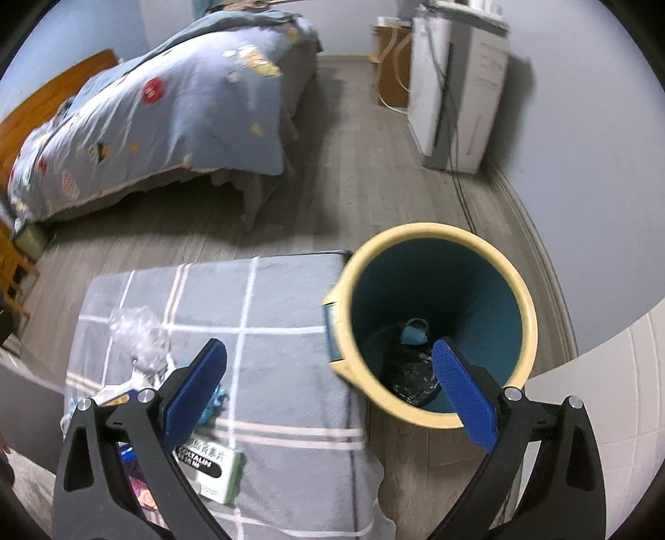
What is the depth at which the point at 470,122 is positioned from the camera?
648 mm

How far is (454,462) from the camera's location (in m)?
0.348

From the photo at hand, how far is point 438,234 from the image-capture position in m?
0.326

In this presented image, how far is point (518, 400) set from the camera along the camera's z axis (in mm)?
57

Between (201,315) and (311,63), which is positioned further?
(311,63)

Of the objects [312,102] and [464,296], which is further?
[312,102]

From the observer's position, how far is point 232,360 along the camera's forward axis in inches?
10.93

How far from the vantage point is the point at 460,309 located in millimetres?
401

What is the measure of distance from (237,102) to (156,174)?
1.248 feet

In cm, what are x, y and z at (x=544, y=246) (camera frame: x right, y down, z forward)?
(60.2, -7.0, 52.2)

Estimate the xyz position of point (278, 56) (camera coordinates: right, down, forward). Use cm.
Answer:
(-17.0, -71.4, 60.9)

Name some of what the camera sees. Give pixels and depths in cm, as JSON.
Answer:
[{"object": "green-edged box", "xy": [211, 460], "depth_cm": 19.2}, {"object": "bin", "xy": [432, 241], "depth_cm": 33.3}]

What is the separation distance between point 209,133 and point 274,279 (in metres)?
0.402

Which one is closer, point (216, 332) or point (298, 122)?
point (216, 332)

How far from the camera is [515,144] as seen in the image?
59.5cm

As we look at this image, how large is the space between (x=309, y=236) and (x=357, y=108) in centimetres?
96.4

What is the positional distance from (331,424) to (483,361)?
254 millimetres

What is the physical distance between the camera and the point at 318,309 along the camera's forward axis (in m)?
0.304
